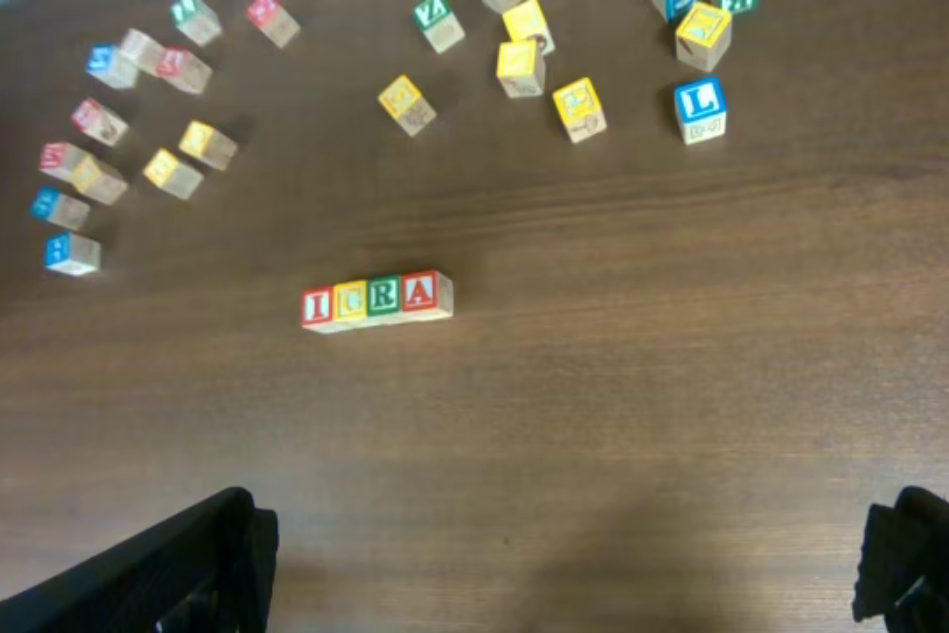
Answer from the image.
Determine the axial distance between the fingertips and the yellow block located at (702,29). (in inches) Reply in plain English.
Moving straight along its axis, the tool tip reaches the level of the yellow block located at (702,29) after 15.7 in.

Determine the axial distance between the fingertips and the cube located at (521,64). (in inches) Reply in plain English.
Moving straight along its axis, the tool tip reaches the level of the cube located at (521,64) after 16.9 in.

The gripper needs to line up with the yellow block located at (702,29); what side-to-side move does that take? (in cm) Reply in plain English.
Seen from the wrist camera, the yellow block located at (702,29) is offset from the fingertips by 11.9 cm right.

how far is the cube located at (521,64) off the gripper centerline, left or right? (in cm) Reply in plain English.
Lining my fingers up with the cube located at (521,64) takes a sideways move of 1.7 cm left.

